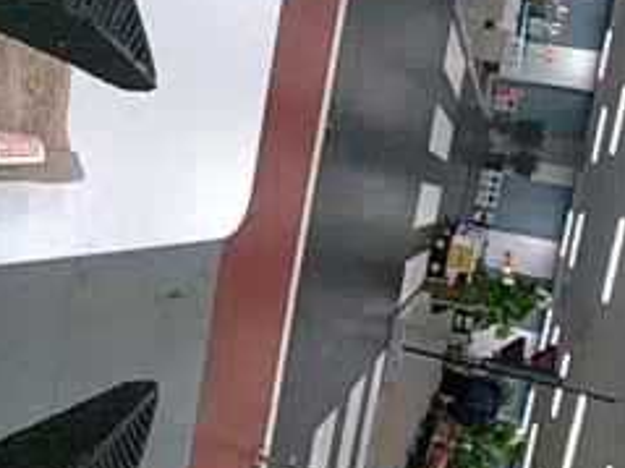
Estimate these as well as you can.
Question: Please determine whether the spot at pixel x=388, y=367 is closer to the camera than the small pale label located at x=14, y=147.
Answer: no

Question: Quick one: depth of the spot at pixel x=176, y=369? I need it in metres.
Answer: 2.1 m

Question: How far is the small pale label located at x=14, y=147 away from the spot at pixel x=260, y=278? I need it in metres.
Answer: 2.5 m

Question: Depth estimate for the spot at pixel x=325, y=92, please. I need it in metres.
Answer: 3.0 m

Question: What is the distance between the camera and the spot at pixel x=260, y=278? I need it in metres.
Answer: 2.8 m

Question: The spot at pixel x=362, y=341 and the spot at pixel x=375, y=6: which of them is farther from the lens?
Answer: the spot at pixel x=362, y=341

